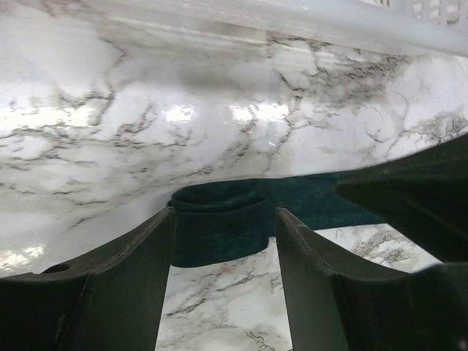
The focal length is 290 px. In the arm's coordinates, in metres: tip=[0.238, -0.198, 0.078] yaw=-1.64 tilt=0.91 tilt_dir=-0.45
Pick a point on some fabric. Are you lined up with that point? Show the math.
Fabric: at (224, 217)
Spot straight below the gripper: (197, 204)
Gap right in the image ≈ 0.017 m
Gap up in the image ≈ -0.009 m
Image right, in the arm's axes = (cos(yaw), sin(yaw)) = (cos(-1.64), sin(-1.64)) = (-0.069, -0.998)
Image up, in the arm's axes = (-sin(yaw), cos(yaw)) = (0.998, -0.069)
Move = gap right × image right + gap up × image up = 0.017 × (-0.069, -0.998) + (-0.009) × (0.998, -0.069) = (-0.010, -0.016) m
Goal = tip + move = (0.238, -0.198) + (-0.010, -0.016) = (0.228, -0.214) m
Distance to move = √((-0.010)² + (-0.016)²) = 0.019 m
Lined up (within 0.02 m)? 0.019 < 0.02, so yes
